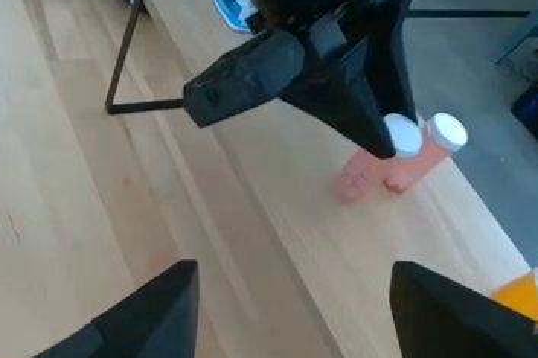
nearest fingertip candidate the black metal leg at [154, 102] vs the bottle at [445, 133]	The bottle.
